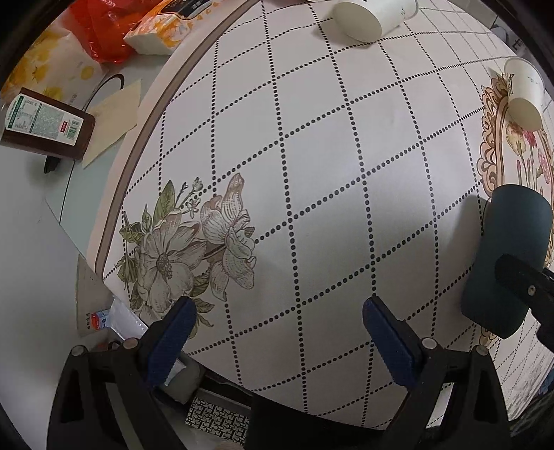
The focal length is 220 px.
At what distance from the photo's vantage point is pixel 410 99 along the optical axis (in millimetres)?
139

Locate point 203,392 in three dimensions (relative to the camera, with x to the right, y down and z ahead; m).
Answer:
(-0.242, 0.538, 0.511)

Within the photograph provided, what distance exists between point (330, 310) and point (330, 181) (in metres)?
0.09

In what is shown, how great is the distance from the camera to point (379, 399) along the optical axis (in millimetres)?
134

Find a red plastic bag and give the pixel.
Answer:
[98, 29]

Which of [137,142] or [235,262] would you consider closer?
[235,262]

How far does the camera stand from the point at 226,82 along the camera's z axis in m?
0.17

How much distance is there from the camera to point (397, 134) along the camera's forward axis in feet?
0.47

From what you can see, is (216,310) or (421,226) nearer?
(421,226)

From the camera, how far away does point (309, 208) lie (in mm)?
152

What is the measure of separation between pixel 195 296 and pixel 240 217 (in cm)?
7.7

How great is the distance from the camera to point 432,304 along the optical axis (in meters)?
0.13

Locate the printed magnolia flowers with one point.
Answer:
[193, 250]

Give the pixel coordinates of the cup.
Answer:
(515, 223)

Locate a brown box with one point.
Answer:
[44, 124]

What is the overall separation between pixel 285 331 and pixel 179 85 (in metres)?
0.26

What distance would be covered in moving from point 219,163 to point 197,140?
34 mm

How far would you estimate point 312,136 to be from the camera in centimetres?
15.3

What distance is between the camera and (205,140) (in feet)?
0.55

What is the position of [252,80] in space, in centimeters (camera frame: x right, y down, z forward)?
(-2.2, -13.1, 16.3)
